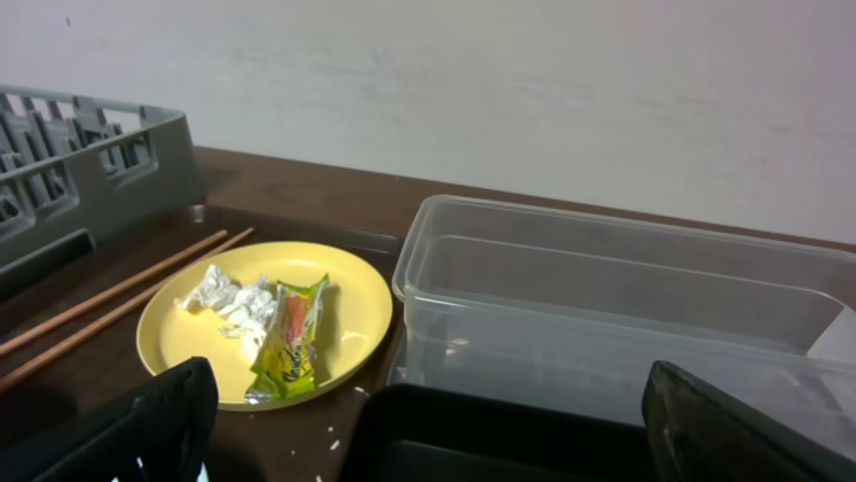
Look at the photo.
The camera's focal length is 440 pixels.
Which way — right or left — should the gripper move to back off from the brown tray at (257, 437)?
right
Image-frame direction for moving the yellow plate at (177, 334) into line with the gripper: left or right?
right
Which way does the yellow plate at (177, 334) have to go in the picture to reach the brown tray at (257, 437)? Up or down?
down
